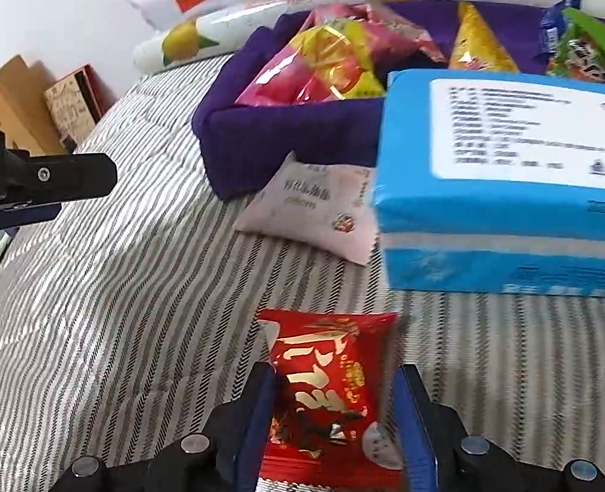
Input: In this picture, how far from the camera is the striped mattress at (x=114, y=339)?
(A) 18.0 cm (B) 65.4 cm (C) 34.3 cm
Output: A
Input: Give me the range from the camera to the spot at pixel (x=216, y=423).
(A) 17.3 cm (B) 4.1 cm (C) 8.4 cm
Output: C
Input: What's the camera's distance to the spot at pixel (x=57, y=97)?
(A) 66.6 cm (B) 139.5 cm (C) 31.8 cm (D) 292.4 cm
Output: A
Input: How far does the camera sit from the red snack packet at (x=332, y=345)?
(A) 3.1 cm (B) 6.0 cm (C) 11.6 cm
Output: C
